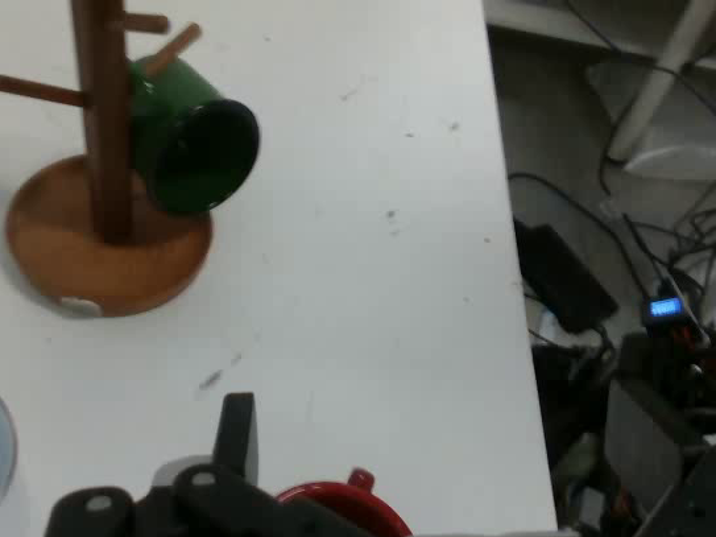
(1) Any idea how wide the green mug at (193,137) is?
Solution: 8.9 centimetres
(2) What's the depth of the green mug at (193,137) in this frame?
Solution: 55.3 centimetres
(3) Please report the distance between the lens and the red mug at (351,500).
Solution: 42.9 centimetres
